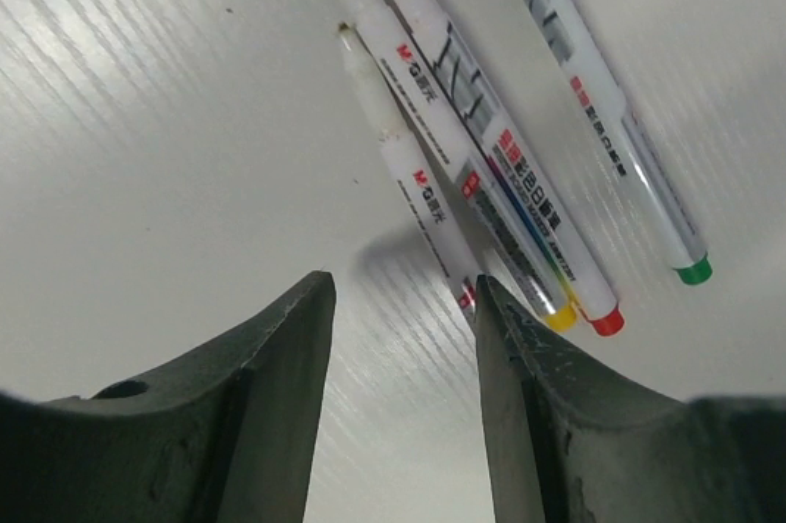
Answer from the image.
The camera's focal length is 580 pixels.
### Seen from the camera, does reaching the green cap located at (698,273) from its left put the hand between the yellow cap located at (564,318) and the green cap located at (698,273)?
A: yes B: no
A

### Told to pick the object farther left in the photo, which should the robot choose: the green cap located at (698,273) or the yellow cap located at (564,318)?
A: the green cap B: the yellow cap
B

